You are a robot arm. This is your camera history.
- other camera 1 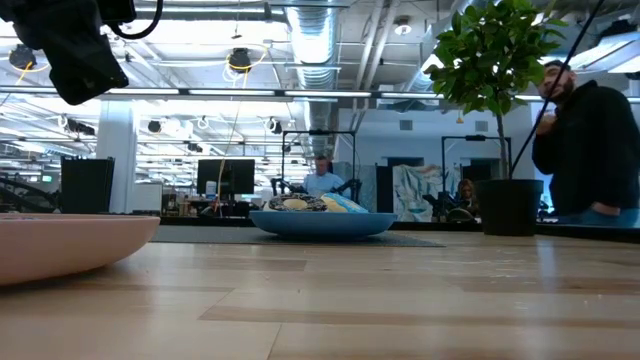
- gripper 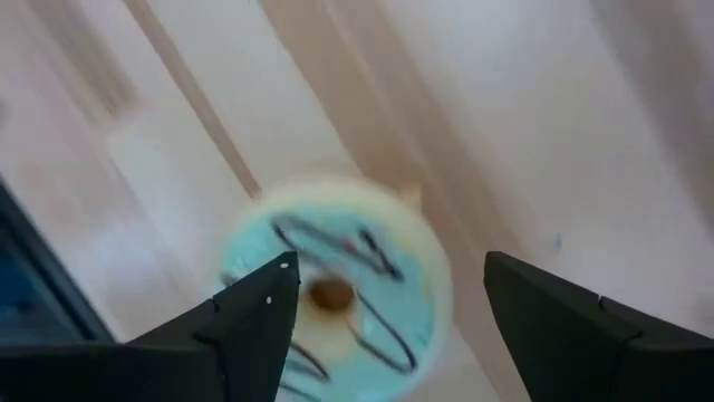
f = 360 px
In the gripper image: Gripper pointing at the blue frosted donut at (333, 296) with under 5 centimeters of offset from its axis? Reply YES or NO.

YES

